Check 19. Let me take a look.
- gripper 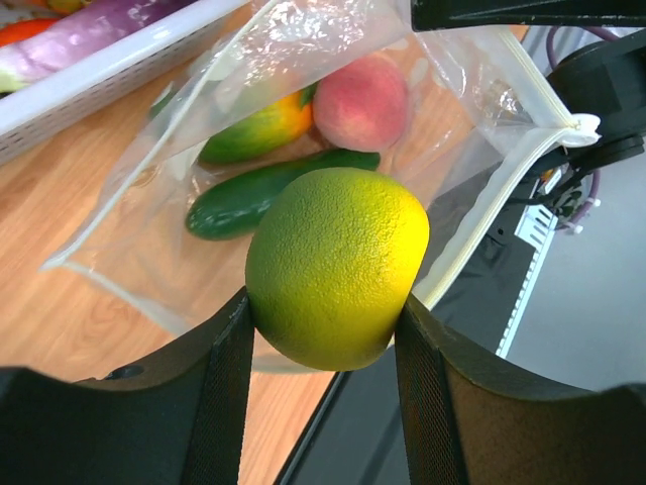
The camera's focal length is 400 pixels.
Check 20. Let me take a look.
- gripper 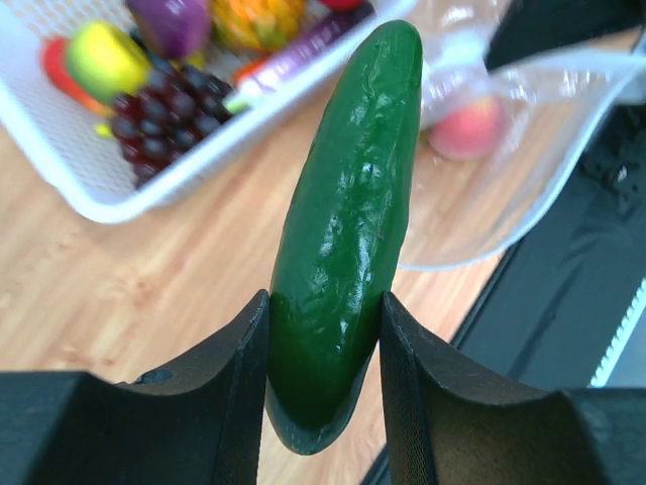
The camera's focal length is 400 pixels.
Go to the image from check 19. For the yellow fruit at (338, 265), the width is 5cm.
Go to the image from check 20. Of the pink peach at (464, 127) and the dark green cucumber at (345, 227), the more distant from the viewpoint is the pink peach.
